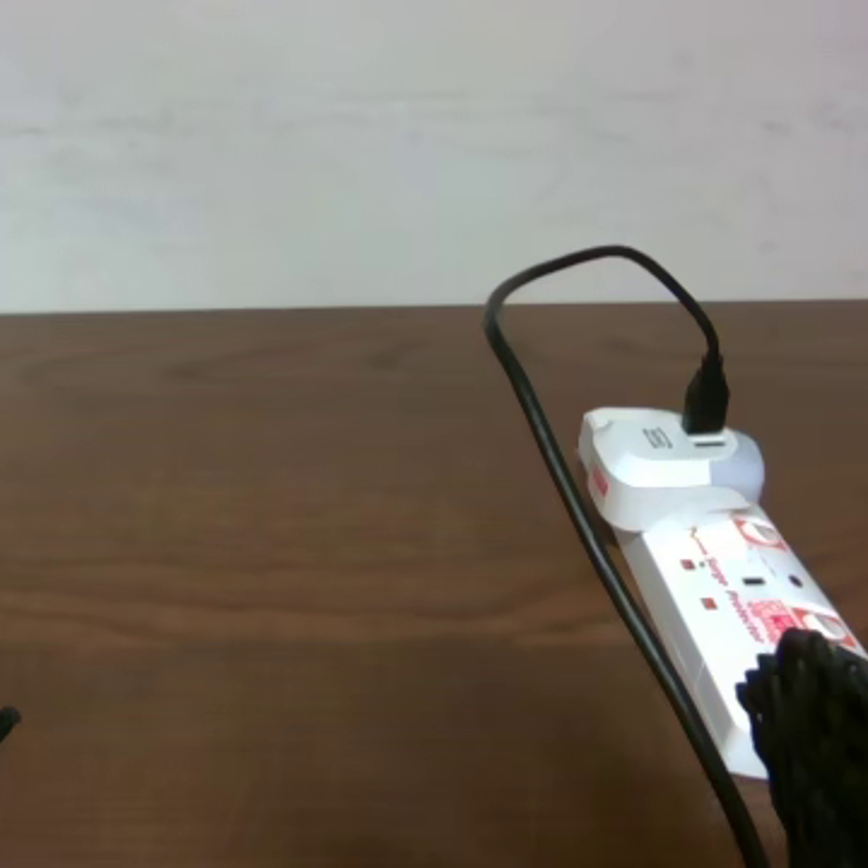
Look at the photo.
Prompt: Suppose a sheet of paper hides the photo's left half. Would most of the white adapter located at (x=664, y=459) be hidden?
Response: No.

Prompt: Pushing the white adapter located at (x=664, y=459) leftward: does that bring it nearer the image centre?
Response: Yes.

